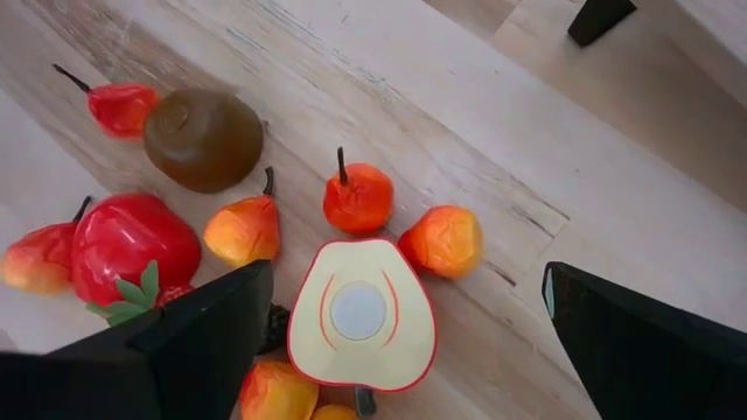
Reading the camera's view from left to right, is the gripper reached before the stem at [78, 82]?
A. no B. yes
A. no

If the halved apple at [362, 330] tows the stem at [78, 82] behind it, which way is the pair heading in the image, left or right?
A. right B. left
A. right

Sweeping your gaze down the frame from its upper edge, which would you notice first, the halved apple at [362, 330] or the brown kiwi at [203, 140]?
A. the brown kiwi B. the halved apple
A. the brown kiwi

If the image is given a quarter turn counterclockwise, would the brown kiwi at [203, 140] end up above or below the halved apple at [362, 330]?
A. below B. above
A. below

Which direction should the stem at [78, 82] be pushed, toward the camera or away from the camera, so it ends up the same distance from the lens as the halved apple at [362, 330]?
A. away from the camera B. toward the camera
B. toward the camera

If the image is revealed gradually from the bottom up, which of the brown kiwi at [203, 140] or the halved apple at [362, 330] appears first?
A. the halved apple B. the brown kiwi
A. the halved apple

